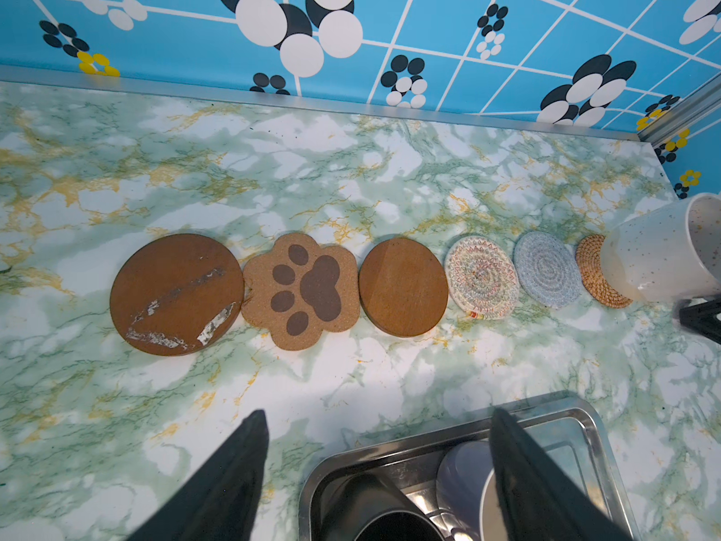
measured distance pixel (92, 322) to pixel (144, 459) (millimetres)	121
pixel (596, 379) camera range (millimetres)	385
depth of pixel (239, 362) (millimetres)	302
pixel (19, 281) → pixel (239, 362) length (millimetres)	198
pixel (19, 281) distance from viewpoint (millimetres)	279
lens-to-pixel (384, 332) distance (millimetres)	340
